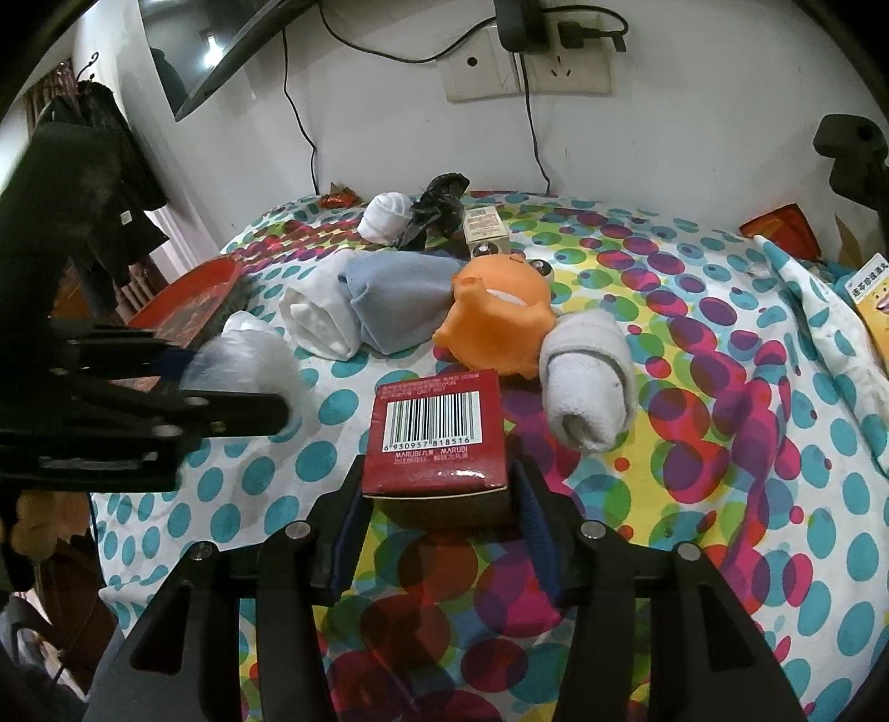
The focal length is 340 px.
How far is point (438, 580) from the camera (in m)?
0.110
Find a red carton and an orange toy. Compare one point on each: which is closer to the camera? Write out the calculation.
Red carton: at (436, 445), depth ≈ 10.0 cm
Orange toy: at (498, 322), depth ≈ 13.7 cm
Depths: 10.0 < 13.7
Answer: red carton
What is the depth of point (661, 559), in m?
0.064
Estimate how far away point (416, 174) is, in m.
0.375
